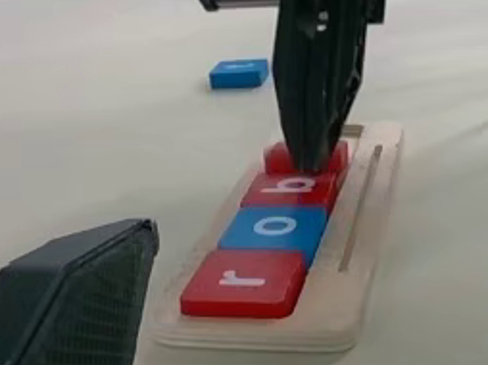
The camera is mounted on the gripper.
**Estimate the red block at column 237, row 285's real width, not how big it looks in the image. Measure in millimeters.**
About 32 millimeters.

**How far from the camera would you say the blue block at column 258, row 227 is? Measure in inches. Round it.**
About 9 inches.

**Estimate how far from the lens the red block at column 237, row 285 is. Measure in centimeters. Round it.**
About 21 centimeters.

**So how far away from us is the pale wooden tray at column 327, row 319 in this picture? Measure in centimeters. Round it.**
About 20 centimeters.

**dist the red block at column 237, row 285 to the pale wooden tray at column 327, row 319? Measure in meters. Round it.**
About 0.03 meters.

